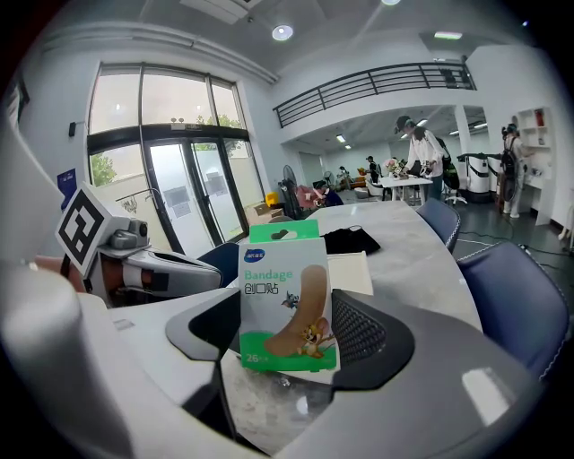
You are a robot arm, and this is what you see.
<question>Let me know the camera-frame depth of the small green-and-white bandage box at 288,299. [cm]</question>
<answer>8.6cm.</answer>
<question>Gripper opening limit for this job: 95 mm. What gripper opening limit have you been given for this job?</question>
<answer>95 mm.</answer>
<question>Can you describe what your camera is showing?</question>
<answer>A green-and-white box of bandages stands between the gripper's jaws at a pale table, in a bright room with glass doors, dark blue chairs and people in the background.</answer>
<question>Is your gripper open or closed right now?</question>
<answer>It's open.</answer>
